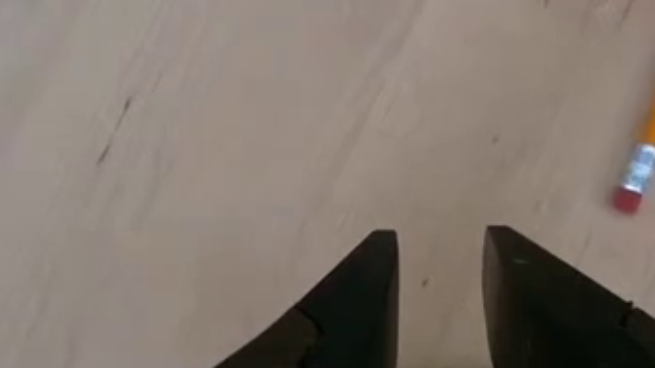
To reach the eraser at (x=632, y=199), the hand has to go right.
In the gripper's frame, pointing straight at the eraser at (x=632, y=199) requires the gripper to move down.
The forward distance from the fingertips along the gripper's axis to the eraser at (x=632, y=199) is 73 millimetres.
